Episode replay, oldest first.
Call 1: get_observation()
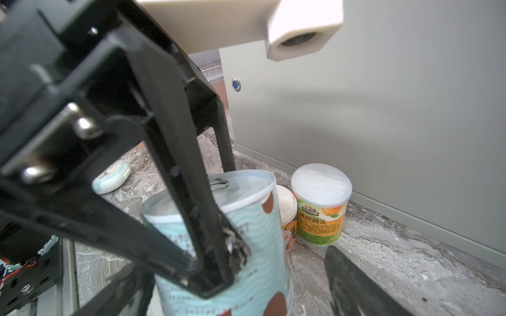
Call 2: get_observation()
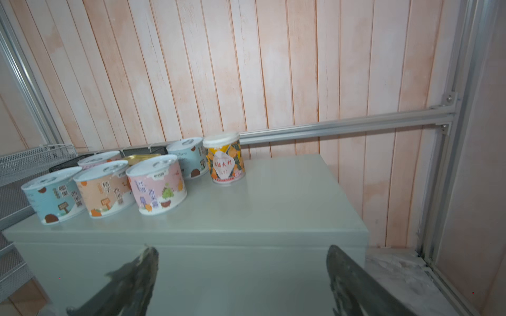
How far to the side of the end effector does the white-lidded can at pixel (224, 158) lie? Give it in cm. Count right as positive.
-2.3
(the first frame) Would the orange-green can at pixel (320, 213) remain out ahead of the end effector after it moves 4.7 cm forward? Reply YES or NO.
YES
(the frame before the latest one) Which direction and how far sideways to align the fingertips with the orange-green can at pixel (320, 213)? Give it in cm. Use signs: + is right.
10.3
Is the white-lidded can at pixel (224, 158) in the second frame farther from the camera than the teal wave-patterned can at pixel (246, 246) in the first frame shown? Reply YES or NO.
YES
